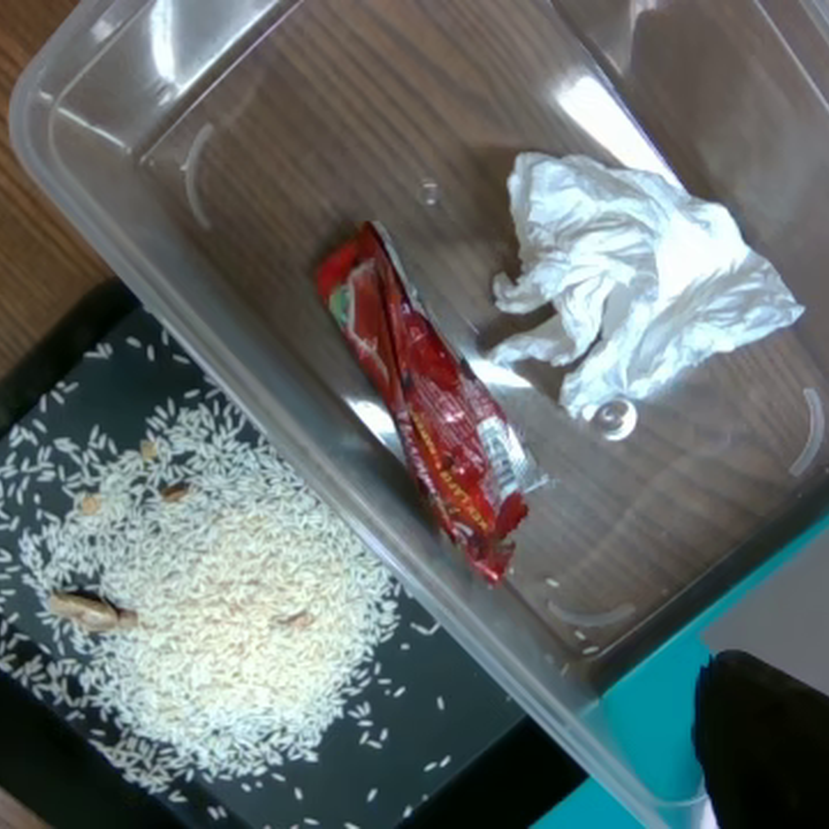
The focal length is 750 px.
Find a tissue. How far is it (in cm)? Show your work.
Pixel: (659, 288)
Edge pixels: (634, 399), (664, 180)
Size in pixels = sqrt((664 - 634)**2 + (399 - 180)**2) = 221 px
Actual size ~ 7.9 cm
Distance = focal length * actual size / size in pixels = 750 * 7.9 / 221 = 26.8 cm
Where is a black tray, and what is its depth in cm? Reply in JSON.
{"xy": [512, 774], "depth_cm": 33.1}
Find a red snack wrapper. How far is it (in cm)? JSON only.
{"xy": [466, 457], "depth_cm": 28.3}
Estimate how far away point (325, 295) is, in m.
0.286
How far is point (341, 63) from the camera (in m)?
0.278
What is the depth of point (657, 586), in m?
0.331
